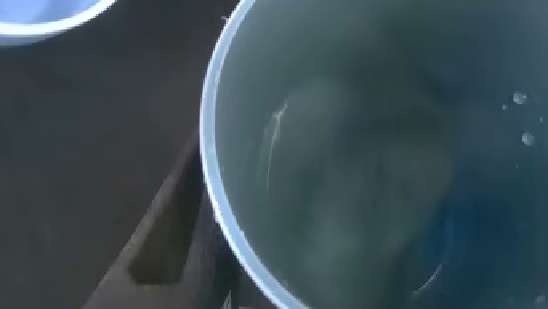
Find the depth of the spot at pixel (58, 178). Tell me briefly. Estimated at 271 millimeters.
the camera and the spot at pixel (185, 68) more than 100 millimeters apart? yes
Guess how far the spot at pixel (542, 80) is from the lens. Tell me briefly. The camera is 93 millimeters from the spot at pixel (542, 80).
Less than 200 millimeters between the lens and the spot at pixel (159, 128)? no
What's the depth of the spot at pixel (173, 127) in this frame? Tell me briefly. I'd estimate 297 millimeters.
